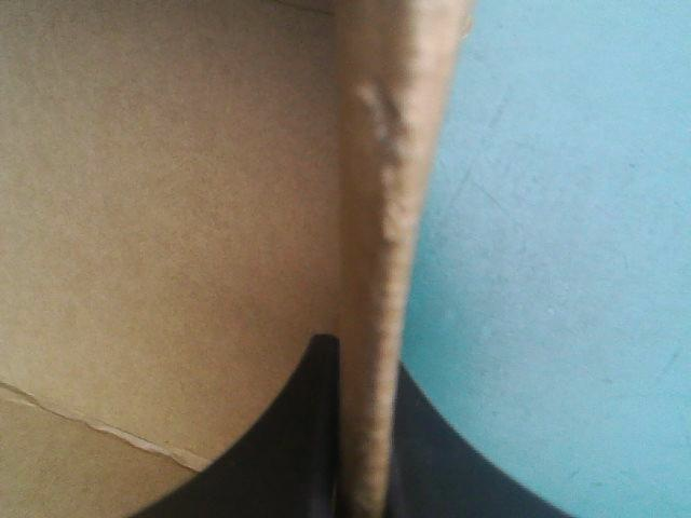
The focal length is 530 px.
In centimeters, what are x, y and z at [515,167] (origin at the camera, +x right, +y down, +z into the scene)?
(9.7, -3.8, 30.3)

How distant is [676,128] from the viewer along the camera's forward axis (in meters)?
0.294

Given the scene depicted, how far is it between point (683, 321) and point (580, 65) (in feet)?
0.494

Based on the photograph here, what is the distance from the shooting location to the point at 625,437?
0.288m

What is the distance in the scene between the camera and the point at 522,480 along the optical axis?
11.58 inches

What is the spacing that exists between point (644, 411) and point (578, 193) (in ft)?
0.400

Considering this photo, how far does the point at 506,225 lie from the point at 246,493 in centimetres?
26.3

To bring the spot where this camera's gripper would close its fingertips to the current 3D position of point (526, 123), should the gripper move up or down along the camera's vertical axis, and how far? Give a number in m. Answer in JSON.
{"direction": "up", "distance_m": 0.095}

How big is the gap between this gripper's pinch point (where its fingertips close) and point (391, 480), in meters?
0.056

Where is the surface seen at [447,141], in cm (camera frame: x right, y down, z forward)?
(6.0, -5.3, 31.0)

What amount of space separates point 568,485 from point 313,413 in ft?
0.865

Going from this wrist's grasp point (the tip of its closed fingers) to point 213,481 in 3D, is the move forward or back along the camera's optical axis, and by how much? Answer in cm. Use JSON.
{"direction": "back", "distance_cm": 5.7}

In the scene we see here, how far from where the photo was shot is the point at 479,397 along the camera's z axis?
29.9 cm

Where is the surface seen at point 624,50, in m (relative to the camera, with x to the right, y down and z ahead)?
(0.156, -0.102, 0.300)

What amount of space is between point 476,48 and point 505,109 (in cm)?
4.0

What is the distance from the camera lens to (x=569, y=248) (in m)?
0.297

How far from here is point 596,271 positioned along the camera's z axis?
0.295 meters

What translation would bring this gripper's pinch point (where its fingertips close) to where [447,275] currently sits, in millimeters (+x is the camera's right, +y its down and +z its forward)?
(58, -8, 183)

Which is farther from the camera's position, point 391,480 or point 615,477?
point 615,477

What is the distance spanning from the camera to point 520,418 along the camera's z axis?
11.64 inches

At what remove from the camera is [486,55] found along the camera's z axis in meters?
0.309

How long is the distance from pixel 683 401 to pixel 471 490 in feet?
0.923

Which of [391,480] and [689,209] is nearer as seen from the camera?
[391,480]

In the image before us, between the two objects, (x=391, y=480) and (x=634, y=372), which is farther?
(x=634, y=372)

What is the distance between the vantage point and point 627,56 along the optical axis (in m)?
0.300
